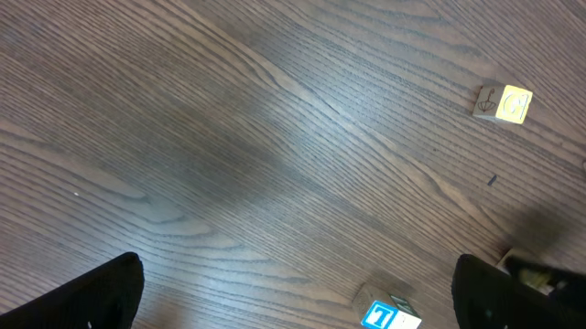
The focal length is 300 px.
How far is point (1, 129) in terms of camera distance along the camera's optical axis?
248 mm

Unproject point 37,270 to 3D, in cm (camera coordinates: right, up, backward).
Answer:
(-24.0, -9.9, -27.5)

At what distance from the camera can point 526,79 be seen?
299 millimetres

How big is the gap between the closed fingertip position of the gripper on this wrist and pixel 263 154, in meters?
0.191

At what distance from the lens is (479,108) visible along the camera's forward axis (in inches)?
11.40

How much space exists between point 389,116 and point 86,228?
0.304 m

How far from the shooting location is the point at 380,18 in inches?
10.58

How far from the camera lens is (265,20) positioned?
0.256m

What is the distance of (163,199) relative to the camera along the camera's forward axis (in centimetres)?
27.6

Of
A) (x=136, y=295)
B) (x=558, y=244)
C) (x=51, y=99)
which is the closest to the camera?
(x=136, y=295)

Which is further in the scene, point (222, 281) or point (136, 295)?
point (222, 281)

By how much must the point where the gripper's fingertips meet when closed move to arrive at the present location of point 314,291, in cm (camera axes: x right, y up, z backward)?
(2.2, -10.1, -22.0)

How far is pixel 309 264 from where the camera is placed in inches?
12.14

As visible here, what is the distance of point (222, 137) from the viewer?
271mm

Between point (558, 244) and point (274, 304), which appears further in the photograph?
point (558, 244)

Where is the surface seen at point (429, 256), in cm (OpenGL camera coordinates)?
(14.8, -10.0, -32.5)

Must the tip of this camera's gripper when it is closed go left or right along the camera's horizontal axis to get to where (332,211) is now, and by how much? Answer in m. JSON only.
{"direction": "right", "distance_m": 0.039}

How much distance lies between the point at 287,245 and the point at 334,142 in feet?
0.373

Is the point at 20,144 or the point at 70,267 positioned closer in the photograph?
the point at 20,144

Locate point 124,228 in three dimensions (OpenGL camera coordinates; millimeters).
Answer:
(-159, -59, -277)

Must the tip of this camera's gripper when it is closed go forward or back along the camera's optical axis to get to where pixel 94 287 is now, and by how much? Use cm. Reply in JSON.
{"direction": "back", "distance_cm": 2.5}

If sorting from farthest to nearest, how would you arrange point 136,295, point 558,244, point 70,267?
point 558,244 > point 70,267 > point 136,295

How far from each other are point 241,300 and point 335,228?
123mm

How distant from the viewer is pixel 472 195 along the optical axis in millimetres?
317

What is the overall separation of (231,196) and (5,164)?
19.4 centimetres

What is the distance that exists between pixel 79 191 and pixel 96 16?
0.151 metres
